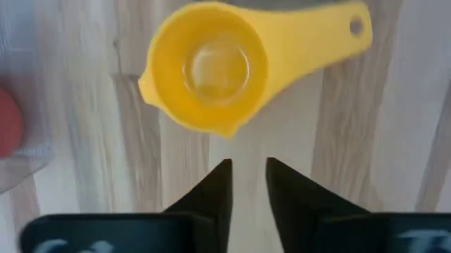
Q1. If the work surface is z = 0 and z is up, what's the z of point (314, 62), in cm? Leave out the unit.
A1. 4.2

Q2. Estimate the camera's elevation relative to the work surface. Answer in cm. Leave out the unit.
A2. 18.6

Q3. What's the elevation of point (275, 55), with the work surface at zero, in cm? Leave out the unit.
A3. 4.5

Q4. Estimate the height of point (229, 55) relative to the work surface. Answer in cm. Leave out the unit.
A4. 0.0

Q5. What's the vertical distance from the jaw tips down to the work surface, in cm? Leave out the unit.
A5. 8.3

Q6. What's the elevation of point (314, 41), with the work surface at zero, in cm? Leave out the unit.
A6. 4.2

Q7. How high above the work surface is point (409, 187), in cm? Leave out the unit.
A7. 0.0

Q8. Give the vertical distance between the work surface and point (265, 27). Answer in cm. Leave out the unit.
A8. 4.6

